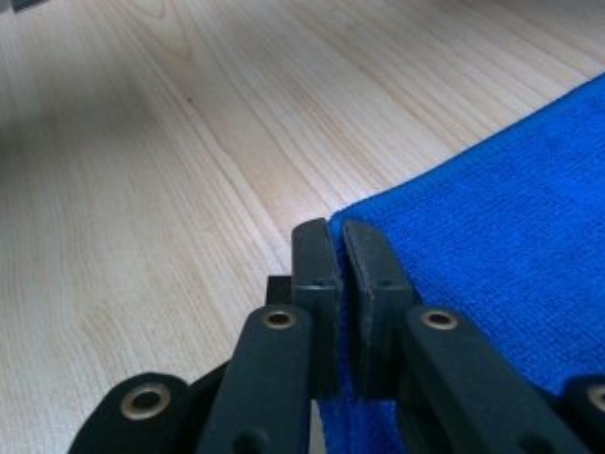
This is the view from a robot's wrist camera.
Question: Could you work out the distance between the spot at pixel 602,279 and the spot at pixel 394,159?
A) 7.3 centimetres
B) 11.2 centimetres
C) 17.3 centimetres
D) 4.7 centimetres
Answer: A)

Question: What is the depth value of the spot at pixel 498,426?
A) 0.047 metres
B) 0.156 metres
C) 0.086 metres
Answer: A)

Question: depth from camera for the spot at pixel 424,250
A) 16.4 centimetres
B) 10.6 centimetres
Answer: B)

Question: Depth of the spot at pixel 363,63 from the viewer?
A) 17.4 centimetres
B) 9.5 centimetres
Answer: A)

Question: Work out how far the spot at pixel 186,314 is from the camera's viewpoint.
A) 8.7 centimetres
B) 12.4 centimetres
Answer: B)

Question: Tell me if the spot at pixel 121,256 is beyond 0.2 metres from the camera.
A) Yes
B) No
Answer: B)

